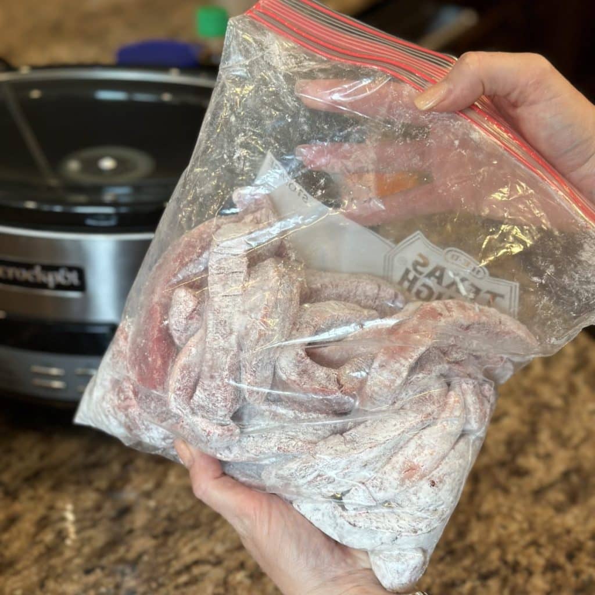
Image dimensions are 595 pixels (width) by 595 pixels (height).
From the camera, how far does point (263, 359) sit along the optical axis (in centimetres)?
55

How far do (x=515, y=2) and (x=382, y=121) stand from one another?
6.14 ft

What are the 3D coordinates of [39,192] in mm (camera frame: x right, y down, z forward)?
(-273, -111, 778)

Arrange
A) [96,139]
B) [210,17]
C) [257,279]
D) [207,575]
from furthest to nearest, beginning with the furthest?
[210,17], [96,139], [207,575], [257,279]

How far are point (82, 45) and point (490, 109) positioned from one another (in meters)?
1.17

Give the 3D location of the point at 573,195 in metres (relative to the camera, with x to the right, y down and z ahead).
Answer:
(0.22, -0.08, 0.59)

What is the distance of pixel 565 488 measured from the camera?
86cm

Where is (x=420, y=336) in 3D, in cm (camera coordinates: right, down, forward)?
(9, 3, 56)

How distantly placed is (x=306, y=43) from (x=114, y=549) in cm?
54

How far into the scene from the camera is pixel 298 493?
59 centimetres

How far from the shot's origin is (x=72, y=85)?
1.00 meters

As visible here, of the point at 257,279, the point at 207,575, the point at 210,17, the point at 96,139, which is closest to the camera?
the point at 257,279

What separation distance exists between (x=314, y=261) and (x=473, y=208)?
0.46 feet

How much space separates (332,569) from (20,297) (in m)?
0.44

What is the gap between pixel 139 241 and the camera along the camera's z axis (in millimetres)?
762

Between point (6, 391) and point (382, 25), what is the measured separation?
1.14 metres

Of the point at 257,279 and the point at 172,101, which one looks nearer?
the point at 257,279

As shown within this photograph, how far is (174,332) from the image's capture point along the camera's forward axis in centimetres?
58

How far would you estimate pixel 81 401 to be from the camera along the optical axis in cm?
72

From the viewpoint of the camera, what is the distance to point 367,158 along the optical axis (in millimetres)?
615

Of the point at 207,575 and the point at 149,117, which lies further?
the point at 149,117

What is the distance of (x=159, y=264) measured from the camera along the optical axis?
62cm

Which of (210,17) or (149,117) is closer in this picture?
(149,117)
